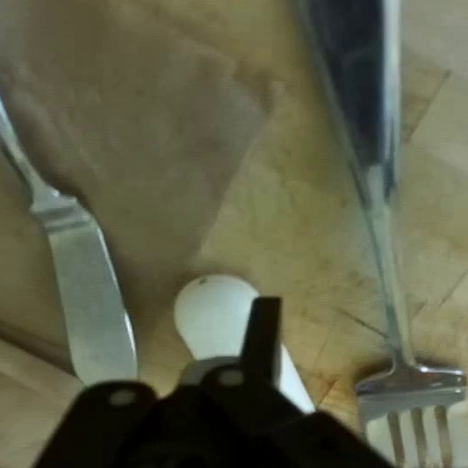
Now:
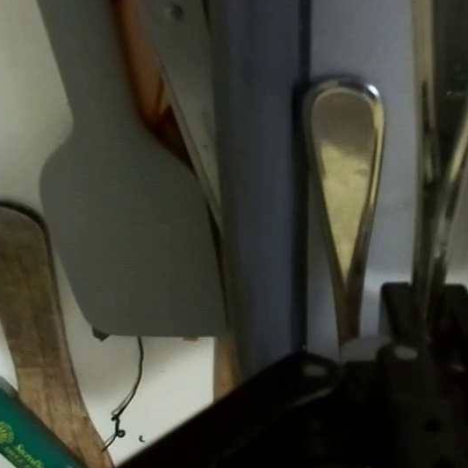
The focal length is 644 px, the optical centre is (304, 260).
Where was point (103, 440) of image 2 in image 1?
out of view
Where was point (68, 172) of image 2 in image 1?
out of view
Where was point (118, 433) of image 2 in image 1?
out of view
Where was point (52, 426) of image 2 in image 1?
out of view
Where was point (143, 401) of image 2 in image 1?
out of view
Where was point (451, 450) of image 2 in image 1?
on the gripper
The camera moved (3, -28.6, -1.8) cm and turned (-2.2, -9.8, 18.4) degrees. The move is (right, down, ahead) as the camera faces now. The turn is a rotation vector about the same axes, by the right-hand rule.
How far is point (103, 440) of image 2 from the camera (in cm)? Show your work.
Same point in image 1: out of view, so can't triangulate
Estimated depth ≈ 31.5 cm
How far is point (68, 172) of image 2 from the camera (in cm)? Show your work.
Same point in image 1: out of view, so can't triangulate
Estimated depth ≈ 20.5 cm
